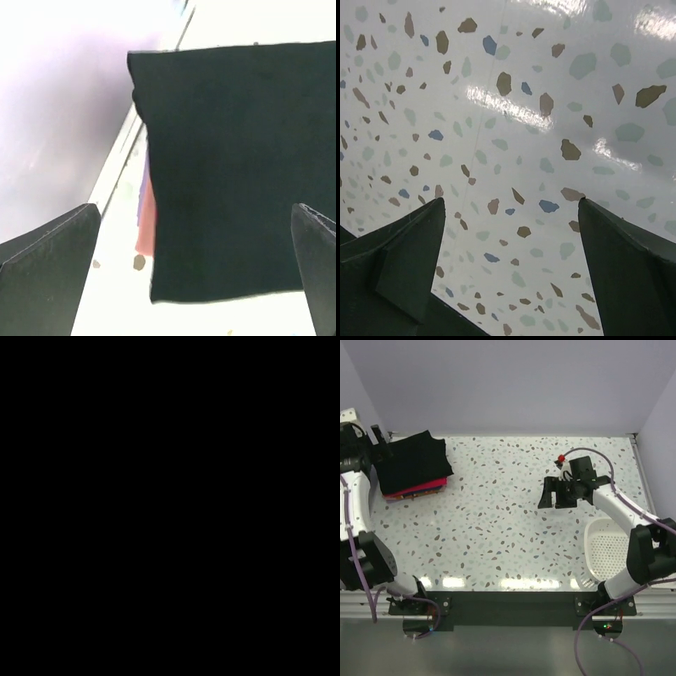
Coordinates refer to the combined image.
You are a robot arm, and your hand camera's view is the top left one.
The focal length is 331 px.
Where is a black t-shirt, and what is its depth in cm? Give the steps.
Position in the image: (274, 162)
Opposite edges: (271, 45), (296, 289)
Size in the image = sqrt((296 - 271)**2 + (289 - 45)**2) = 245 px
Physical size ~ 23.8 cm
Distance from the camera = focal length * physical size / size in the image = 331 * 23.8 / 245 = 32.2 cm
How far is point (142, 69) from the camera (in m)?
0.323
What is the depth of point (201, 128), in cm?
31.3
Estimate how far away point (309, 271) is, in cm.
12.2
